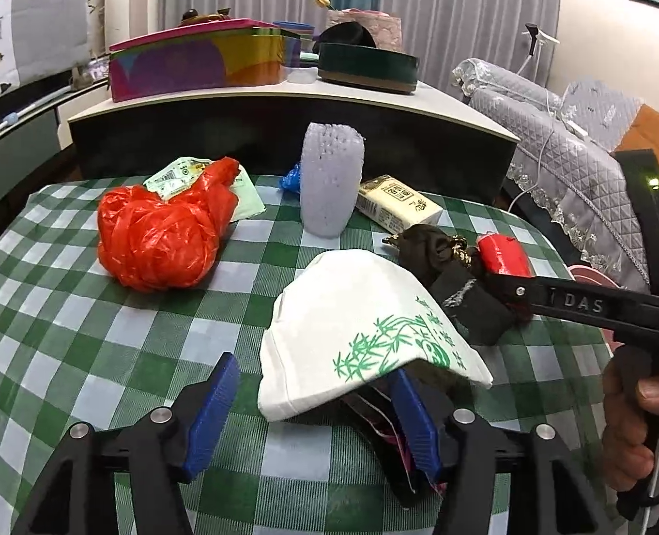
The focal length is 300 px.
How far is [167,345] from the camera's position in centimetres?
15.9

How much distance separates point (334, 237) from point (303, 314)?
0.395 ft

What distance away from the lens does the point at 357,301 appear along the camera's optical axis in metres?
0.141

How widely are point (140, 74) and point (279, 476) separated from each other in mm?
434

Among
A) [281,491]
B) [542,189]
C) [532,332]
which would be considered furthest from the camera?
[542,189]

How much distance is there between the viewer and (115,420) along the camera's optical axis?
0.117 metres

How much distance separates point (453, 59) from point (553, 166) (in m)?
1.470

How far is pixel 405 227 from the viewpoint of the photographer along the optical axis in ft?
0.819

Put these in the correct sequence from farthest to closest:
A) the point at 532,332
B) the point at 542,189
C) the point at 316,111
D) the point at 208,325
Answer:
the point at 542,189 → the point at 316,111 → the point at 532,332 → the point at 208,325

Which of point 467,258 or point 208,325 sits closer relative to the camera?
point 208,325

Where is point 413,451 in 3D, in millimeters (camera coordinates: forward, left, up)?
(78, -27, -57)

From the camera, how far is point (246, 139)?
299 millimetres

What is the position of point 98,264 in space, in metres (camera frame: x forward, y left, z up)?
(0.200, 0.198, 0.005)

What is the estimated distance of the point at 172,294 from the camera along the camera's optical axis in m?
0.189

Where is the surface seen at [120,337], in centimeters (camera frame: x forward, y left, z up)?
(15.6, 13.6, -4.4)

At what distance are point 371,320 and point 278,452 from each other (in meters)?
0.080

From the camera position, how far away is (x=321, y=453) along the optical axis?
0.415ft

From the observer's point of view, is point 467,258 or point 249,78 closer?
point 467,258

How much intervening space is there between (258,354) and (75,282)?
0.175 meters

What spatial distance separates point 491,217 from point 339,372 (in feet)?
0.965

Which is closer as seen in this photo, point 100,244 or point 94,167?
point 100,244

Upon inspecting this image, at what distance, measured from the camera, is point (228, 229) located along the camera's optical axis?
251 mm

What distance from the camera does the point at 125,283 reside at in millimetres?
160
